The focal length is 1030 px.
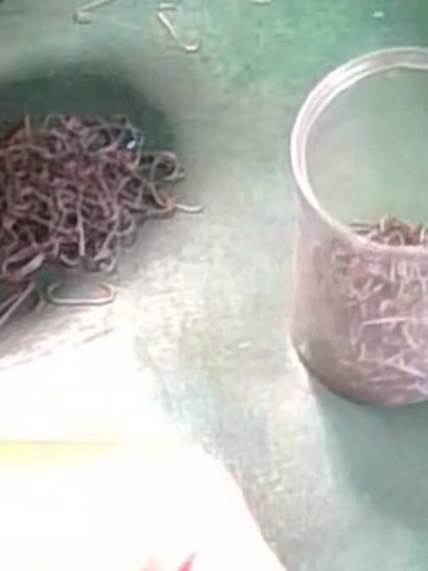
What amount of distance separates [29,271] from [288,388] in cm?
15.0

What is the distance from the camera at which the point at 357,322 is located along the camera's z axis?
481 mm

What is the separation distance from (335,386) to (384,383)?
2.6 centimetres

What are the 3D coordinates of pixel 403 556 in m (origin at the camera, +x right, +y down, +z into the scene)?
(0.083, 0.120, 0.448)

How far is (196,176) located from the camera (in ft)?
1.908

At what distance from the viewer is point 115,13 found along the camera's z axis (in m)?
0.662

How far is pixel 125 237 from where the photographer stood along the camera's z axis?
1.820 feet

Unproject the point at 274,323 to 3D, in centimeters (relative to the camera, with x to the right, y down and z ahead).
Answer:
(3.1, 1.9, 52.2)

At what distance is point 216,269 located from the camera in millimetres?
544

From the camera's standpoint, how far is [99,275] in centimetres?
54.5

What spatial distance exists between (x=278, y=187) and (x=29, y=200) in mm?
135

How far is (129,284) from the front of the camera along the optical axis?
543mm

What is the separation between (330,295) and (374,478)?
89 millimetres

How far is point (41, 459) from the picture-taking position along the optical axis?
22.3 centimetres

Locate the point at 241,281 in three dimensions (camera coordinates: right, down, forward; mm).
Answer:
(15, -2, 540)

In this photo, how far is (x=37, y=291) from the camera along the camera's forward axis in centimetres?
54.4
